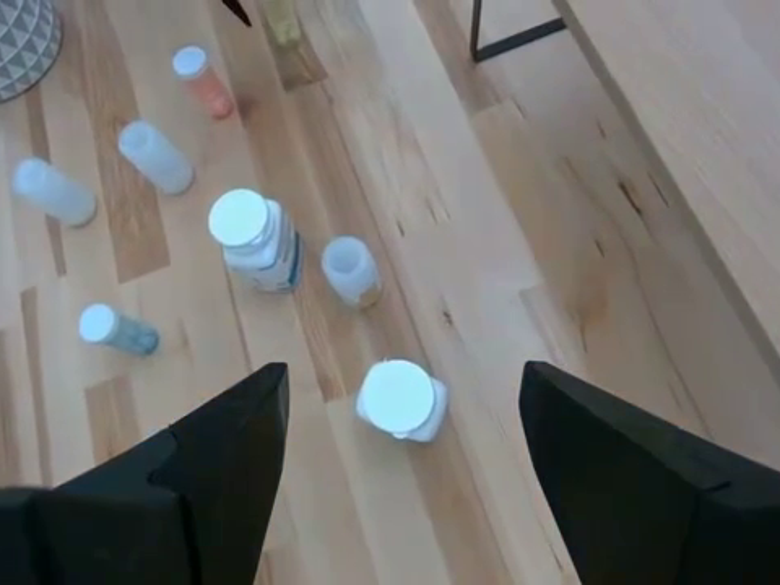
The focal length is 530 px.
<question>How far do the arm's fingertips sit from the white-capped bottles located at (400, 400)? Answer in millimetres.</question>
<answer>177</answer>
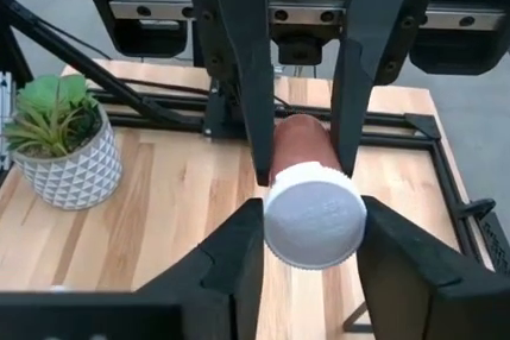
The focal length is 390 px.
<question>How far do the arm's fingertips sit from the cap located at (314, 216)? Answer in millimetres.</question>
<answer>16</answer>
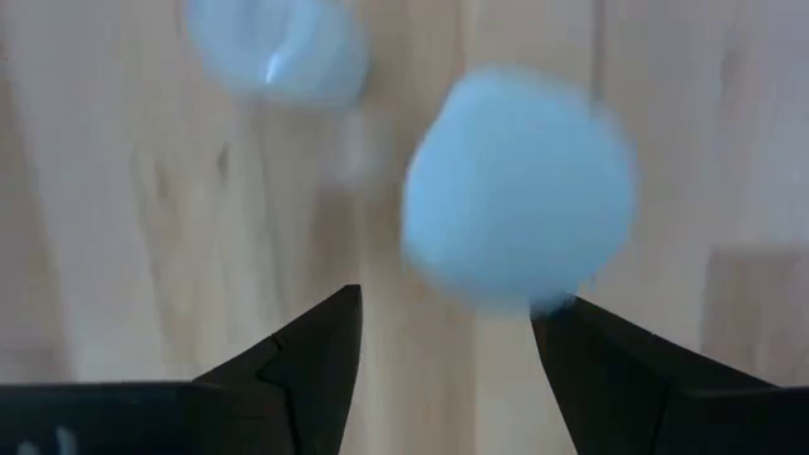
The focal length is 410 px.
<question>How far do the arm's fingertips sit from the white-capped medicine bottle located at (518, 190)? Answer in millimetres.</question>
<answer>49</answer>
